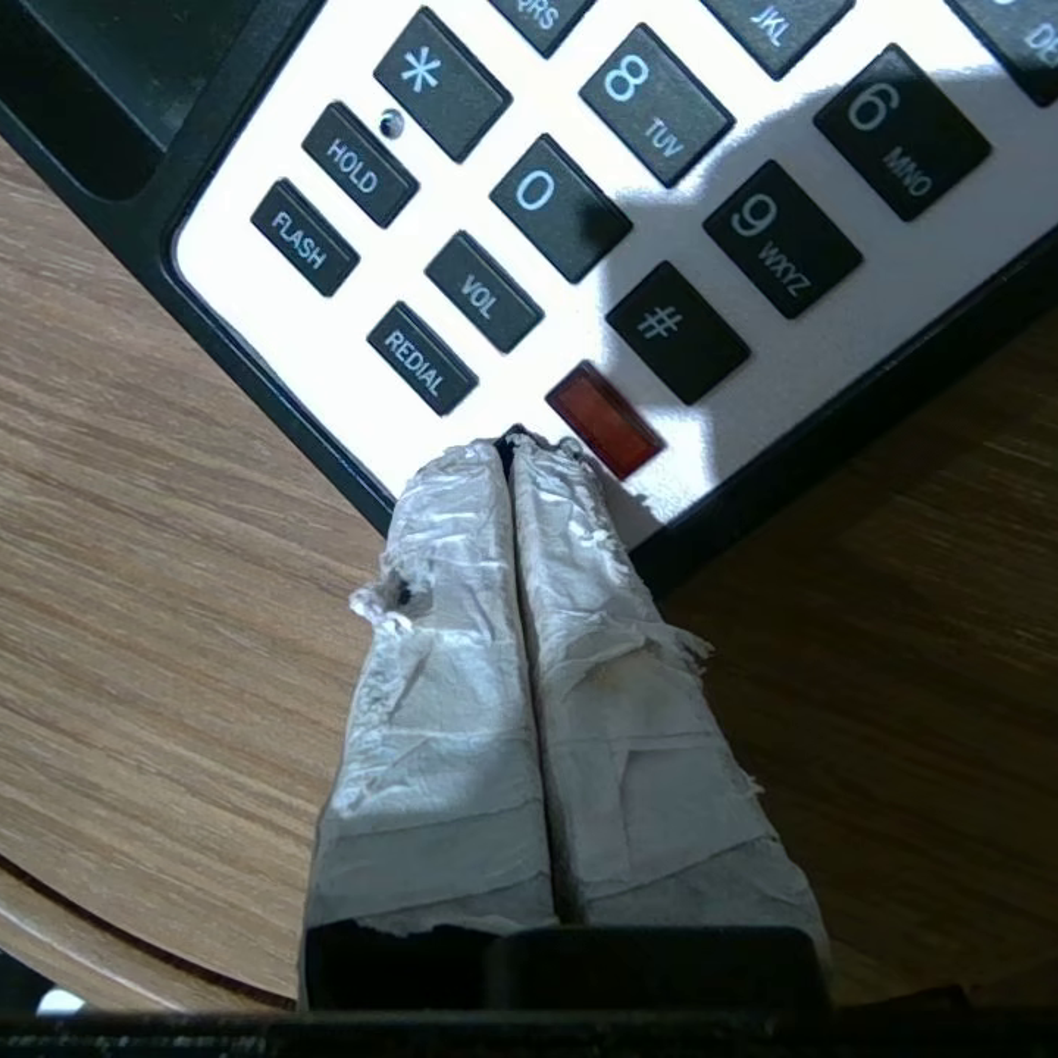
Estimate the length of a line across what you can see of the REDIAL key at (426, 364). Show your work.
Real size ≈ 1.4 cm
Edge pixels: (383, 320), (461, 399)
Size in pixels = √((461 - 383)² + (399 - 320)²) = 111 px
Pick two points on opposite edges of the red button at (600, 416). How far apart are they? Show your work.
Real size ≈ 1.4 cm
Edge pixels: (565, 378), (644, 463)
Size in pixels = √((644 - 565)² + (463 - 378)²) = 116 px
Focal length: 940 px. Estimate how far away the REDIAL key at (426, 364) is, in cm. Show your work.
Depth = focal length × real size / size in pixels = 940 × 1.4 / 111 = 11.9 cm
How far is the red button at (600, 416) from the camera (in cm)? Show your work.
Depth = focal length × real size / size in pixels = 940 × 1.4 / 116 = 11.3 cm
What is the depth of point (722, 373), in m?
0.107
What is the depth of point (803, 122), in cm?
9.6
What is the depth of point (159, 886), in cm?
20.4
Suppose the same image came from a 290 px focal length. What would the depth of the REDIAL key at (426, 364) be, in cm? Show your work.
Depth = focal length × real size / size in pixels = 290 × 1.4 / 111 = 3.7 cm
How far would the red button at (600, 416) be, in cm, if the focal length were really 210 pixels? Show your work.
Depth = focal length × real size / size in pixels = 210 × 1.4 / 116 = 2.5 cm
